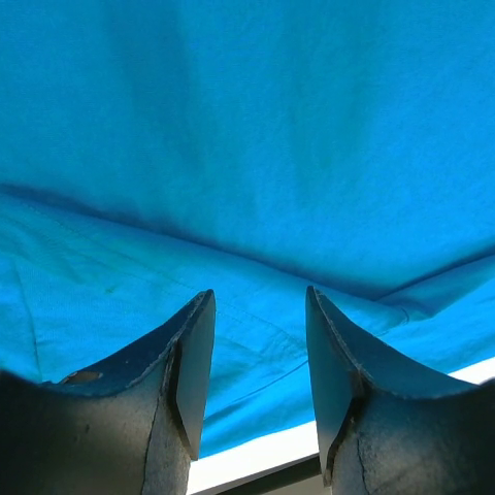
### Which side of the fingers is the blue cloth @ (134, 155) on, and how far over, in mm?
That's 45 mm left.

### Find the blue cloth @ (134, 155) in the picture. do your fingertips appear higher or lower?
The fingertips are lower in the picture.

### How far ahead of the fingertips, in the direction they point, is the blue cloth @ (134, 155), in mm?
About 39 mm, forward only.

